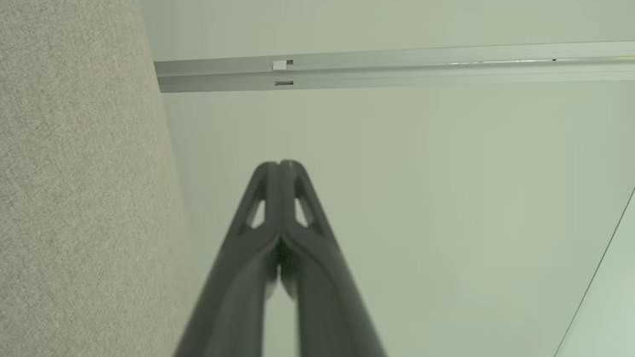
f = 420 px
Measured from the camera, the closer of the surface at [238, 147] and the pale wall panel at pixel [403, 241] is the surface at [238, 147].
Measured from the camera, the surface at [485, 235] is 972 millimeters away.
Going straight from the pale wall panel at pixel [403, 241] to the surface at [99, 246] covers 773 millimeters.
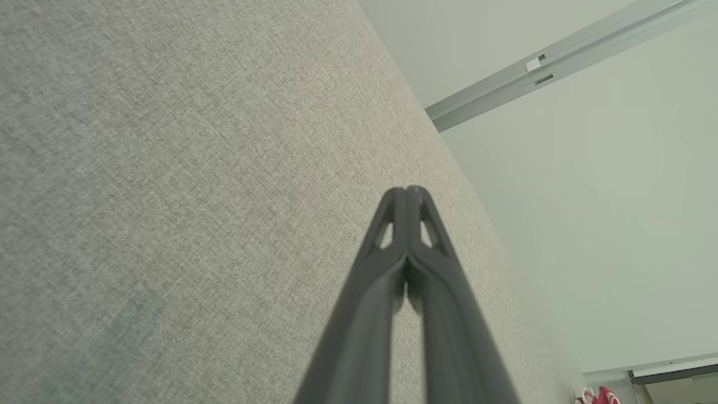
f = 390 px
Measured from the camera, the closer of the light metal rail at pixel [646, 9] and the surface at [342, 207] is the surface at [342, 207].
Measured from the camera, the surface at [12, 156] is 126 millimeters away.
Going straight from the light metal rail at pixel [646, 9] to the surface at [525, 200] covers 431 millimeters.
